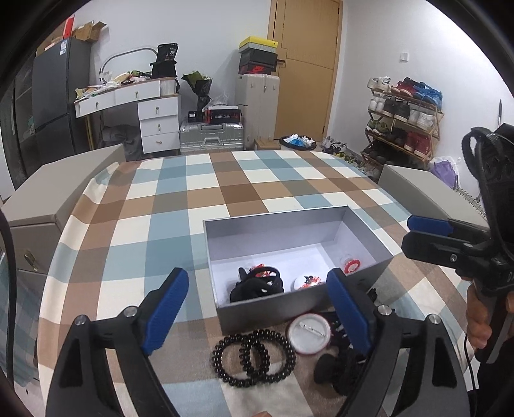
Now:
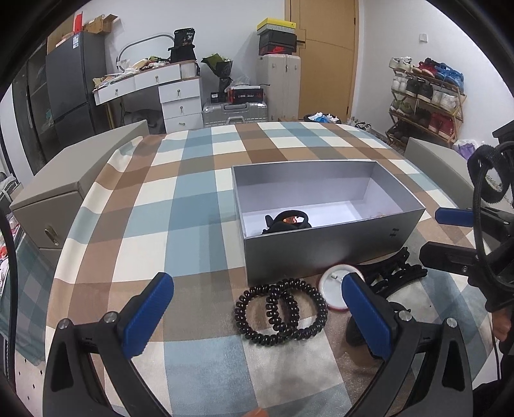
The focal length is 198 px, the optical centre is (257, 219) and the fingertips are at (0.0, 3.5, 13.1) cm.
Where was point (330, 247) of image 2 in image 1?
[298, 301]
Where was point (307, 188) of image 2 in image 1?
[278, 235]
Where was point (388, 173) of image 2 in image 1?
[359, 218]
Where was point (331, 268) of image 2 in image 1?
[299, 318]
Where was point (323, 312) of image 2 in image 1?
[292, 358]
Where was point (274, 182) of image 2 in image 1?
[246, 234]
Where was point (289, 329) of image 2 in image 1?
[261, 375]
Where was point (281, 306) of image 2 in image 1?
[253, 353]
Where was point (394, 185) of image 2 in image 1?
[364, 231]
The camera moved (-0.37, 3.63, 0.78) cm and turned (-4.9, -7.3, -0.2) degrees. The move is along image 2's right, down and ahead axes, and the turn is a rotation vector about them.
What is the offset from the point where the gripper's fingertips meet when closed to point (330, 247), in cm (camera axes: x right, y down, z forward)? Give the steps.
Match in image 1: (298, 301)
Lens distortion: too large to triangulate
Depth ≈ 14.5 cm
Right of the camera ≈ 5.6 cm
Down from the camera ≈ 2.2 cm
Offset = (right, down, depth) − fingertips = (5.6, 2.2, 14.5) − (0.0, 3.5, 13.1) = (5.6, -1.3, 1.4) cm
Would the fingertips close on that exact spot? no
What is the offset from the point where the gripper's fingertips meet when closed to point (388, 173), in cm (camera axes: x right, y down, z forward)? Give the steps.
Match in image 1: (359, 218)
Lens distortion: too large to triangulate
Depth ≈ 19.2 cm
Right of the camera ≈ 15.5 cm
Down from the camera ≈ -5.5 cm
Offset = (right, down, depth) − fingertips = (15.5, -5.5, 19.2) − (0.0, 3.5, 13.1) = (15.5, -9.0, 6.1) cm
Would the fingertips close on that exact spot? no
